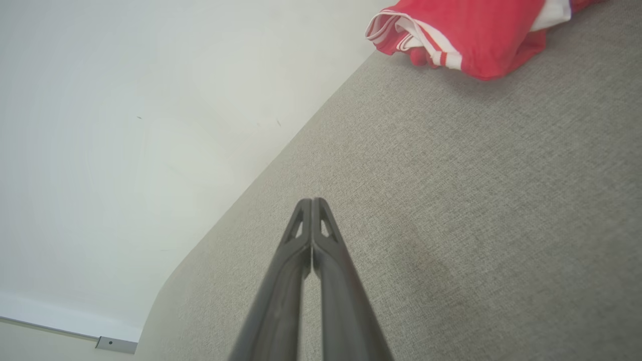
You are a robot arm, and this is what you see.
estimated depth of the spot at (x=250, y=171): 25 inches
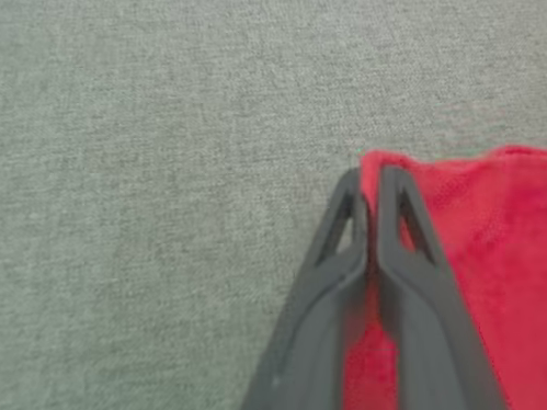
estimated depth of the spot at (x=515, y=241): 5 inches
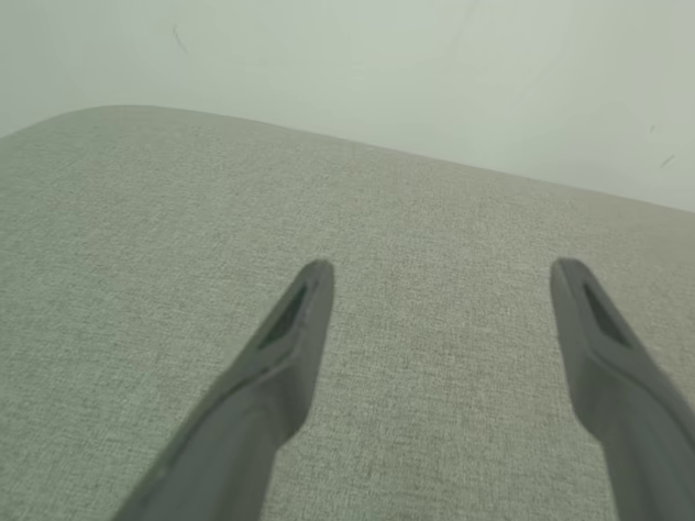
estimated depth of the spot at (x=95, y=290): 11 inches
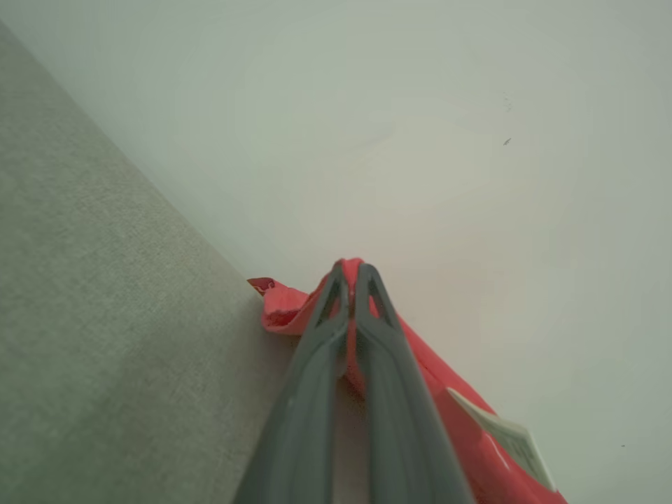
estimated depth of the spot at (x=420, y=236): 15 inches
